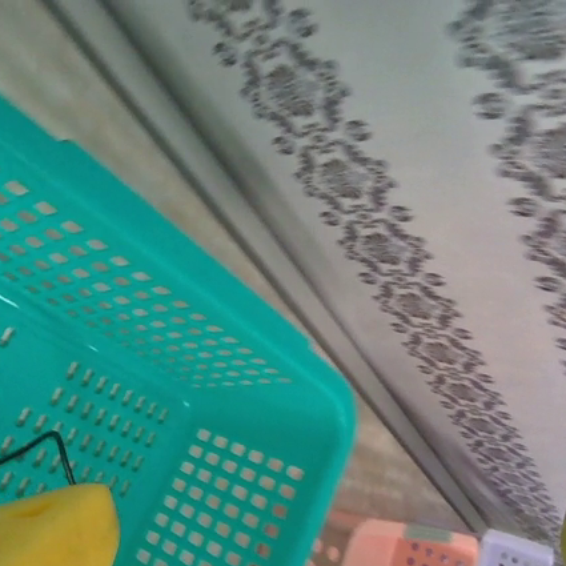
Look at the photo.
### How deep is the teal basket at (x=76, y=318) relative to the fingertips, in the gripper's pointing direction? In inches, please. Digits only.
6.4

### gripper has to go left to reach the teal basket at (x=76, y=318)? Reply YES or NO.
YES

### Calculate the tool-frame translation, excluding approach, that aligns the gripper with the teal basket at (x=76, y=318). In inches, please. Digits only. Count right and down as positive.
-5.1, 1.5

